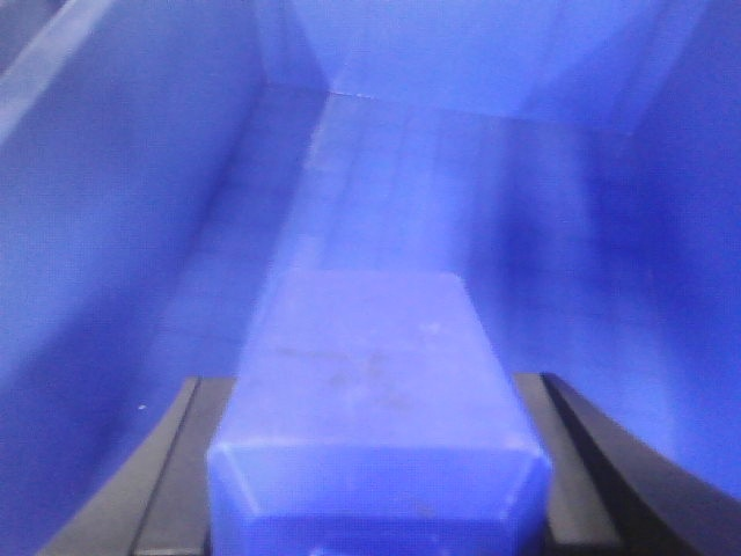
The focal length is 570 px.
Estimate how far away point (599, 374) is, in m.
0.343
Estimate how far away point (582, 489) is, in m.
0.084
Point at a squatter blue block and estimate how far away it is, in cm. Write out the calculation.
Position in the image: (374, 437)
Endpoints: (225, 414), (525, 414)
Apparent size = 525 − 225 = 300 px
Actual size ≈ 4.0 cm
Depth = focal length × actual size / apparent size = 570 × 4.0 / 300 = 7.6 cm
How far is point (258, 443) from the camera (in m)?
0.071
